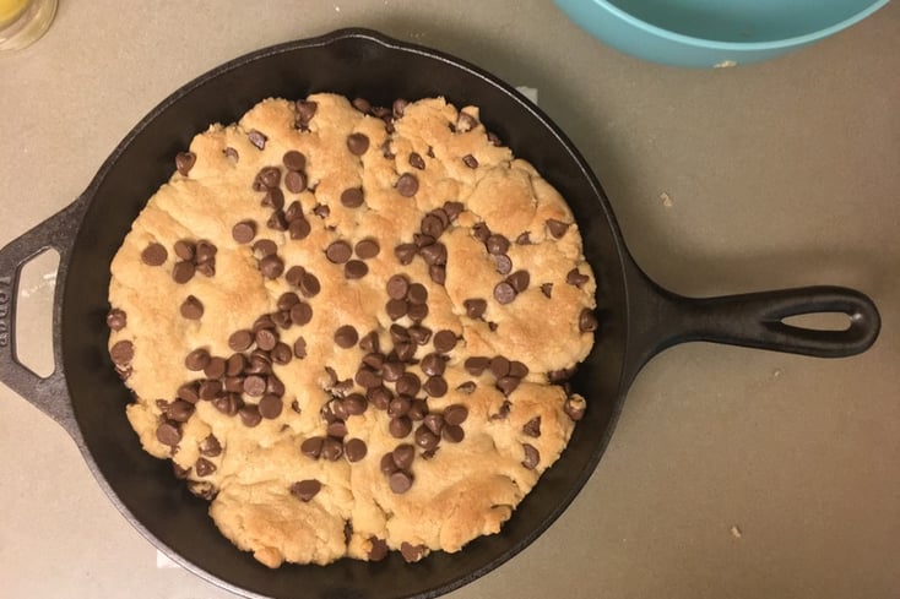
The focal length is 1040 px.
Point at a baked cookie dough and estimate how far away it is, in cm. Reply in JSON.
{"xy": [354, 328], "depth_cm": 58.3}
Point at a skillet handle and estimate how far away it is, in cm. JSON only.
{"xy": [752, 321], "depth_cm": 55.2}
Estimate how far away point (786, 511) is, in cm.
63.5
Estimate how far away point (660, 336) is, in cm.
56.0
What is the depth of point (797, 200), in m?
0.646
